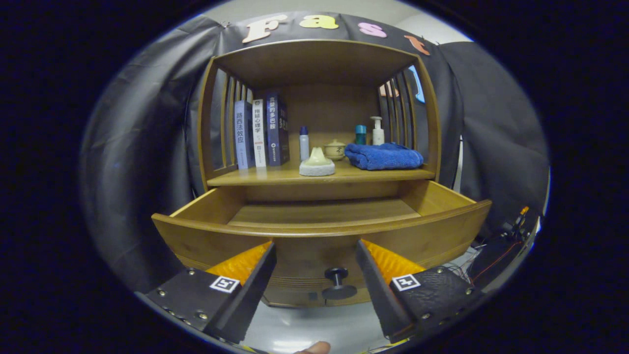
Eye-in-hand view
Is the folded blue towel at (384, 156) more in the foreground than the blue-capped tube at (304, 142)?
Yes.
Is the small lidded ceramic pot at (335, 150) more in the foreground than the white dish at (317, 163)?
No.
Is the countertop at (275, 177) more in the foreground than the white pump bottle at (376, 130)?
Yes.
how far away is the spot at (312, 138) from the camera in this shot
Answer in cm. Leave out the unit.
64.2
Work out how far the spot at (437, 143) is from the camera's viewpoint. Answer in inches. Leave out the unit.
11.6
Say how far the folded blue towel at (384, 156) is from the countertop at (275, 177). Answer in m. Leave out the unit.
0.250
